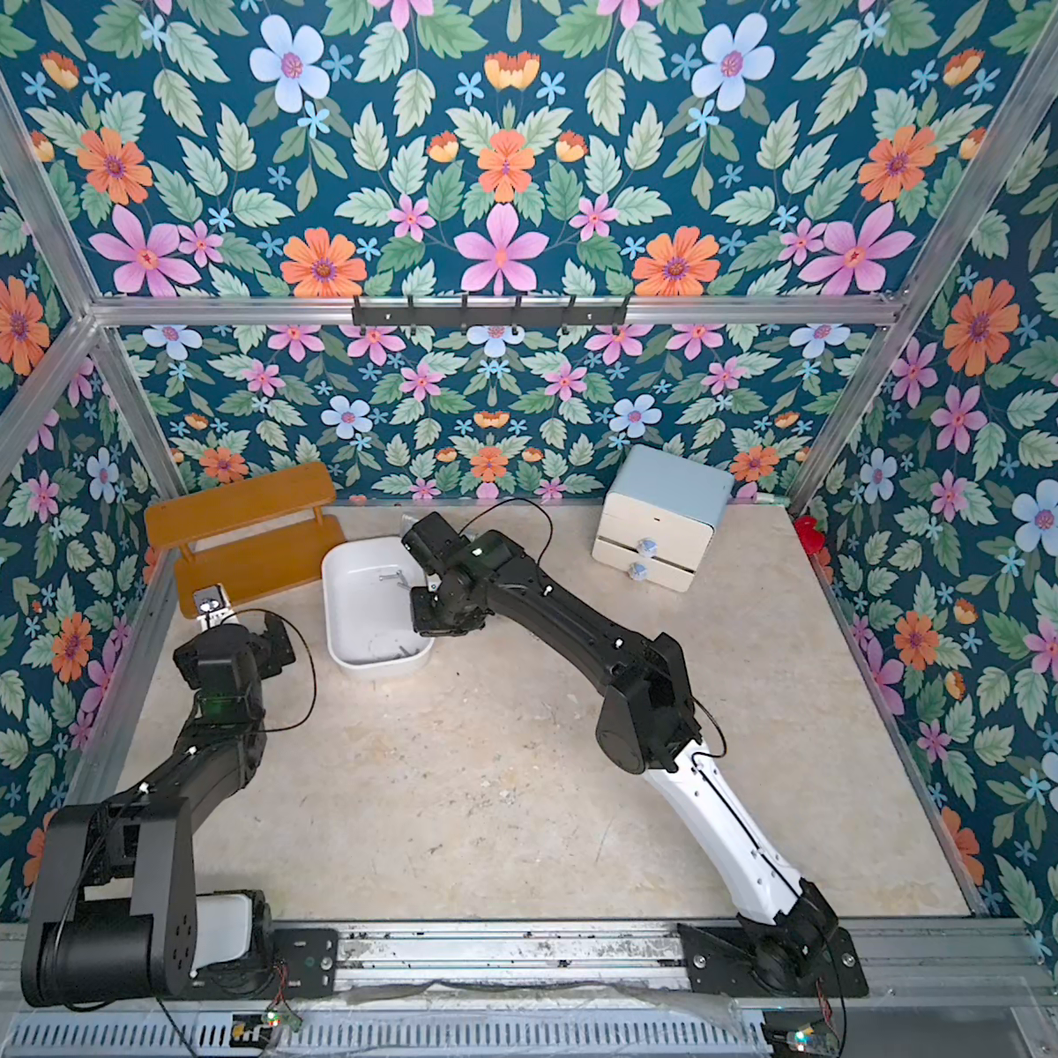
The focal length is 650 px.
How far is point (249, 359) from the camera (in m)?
1.03
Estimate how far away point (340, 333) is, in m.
1.00
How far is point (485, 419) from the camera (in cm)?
112.7
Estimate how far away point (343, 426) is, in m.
1.13
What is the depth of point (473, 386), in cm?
107.7
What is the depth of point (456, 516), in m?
1.21
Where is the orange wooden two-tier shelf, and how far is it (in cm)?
(257, 535), 117.5 cm
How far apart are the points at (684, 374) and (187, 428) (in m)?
0.85
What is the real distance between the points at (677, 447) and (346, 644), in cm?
68.6
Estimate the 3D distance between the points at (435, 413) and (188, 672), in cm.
57.8
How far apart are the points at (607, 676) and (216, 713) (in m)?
0.42
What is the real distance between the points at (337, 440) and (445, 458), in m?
0.20
